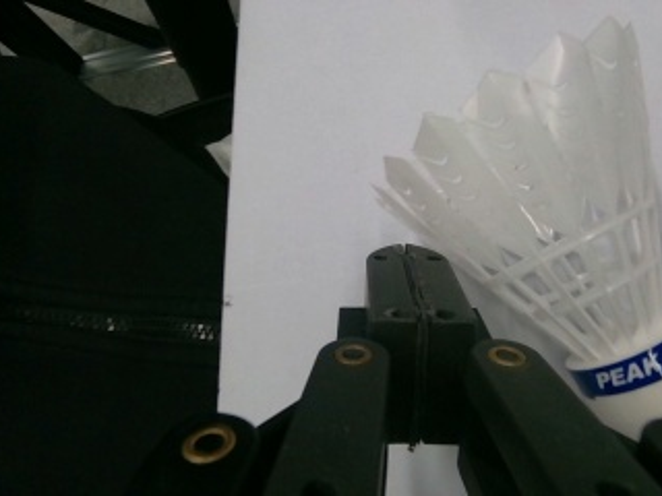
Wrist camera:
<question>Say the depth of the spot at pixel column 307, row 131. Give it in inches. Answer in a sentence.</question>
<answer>The camera sees the spot at pixel column 307, row 131 at a depth of 6.3 in.</answer>
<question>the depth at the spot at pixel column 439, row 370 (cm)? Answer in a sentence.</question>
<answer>The distance from the camera to the spot at pixel column 439, row 370 is 7.7 cm.</answer>
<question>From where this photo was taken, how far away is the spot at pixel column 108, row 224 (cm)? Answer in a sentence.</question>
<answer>The distance between the lens and the spot at pixel column 108, row 224 is 21.2 cm.</answer>
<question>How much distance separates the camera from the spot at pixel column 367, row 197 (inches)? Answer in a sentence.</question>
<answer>The distance between the lens and the spot at pixel column 367, row 197 is 5.7 in.</answer>
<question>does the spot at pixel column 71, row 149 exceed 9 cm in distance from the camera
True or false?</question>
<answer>true</answer>
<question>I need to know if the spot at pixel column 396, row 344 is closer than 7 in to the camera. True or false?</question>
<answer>true</answer>
